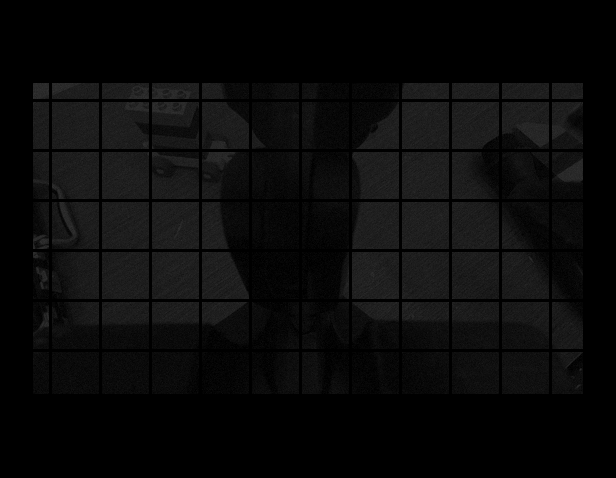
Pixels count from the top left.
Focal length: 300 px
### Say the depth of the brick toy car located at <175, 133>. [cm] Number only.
33.3

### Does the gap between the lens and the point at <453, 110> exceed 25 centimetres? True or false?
True.

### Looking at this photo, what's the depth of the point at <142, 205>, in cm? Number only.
38.0

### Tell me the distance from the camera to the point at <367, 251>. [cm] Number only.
35.1

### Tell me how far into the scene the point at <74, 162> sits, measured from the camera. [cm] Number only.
40.8

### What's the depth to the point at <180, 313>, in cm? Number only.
32.6

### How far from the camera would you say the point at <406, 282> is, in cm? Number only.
33.6

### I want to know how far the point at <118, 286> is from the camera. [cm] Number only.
33.9

